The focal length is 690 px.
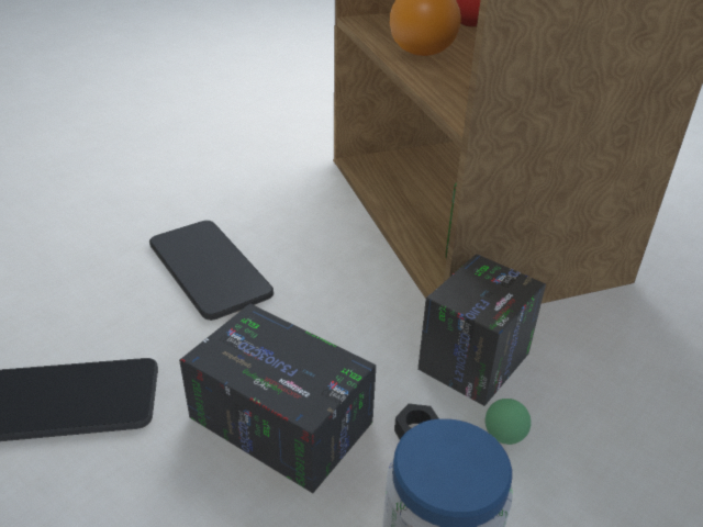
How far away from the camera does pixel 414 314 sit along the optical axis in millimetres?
674

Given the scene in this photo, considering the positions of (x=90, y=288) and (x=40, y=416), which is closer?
(x=40, y=416)

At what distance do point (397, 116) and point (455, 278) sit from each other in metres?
0.382

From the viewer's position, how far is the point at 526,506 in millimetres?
503

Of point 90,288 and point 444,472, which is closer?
point 444,472

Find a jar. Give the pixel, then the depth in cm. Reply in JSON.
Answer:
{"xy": [448, 478], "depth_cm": 38.3}

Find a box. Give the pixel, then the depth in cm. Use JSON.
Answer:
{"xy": [479, 327], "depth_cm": 54.0}

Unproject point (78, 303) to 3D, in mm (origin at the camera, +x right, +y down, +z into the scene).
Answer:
(-269, 40, 675)

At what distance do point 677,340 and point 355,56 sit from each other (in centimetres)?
48.3

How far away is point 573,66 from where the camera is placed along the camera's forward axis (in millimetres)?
537

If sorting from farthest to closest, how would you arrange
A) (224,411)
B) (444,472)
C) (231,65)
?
(231,65) > (224,411) > (444,472)

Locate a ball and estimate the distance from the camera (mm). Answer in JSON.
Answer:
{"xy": [508, 421], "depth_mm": 527}

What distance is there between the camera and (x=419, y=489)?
377 millimetres

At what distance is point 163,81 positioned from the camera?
3.710 ft

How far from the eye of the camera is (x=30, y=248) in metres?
0.747

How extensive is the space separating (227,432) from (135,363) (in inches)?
4.74

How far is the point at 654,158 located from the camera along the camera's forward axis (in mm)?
625

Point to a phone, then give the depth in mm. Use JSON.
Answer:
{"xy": [210, 269], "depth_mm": 711}

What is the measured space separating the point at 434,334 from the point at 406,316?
3.76 inches

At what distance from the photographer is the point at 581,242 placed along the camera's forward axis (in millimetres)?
658

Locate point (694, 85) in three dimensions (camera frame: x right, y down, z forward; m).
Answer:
(0.295, -0.154, 0.589)
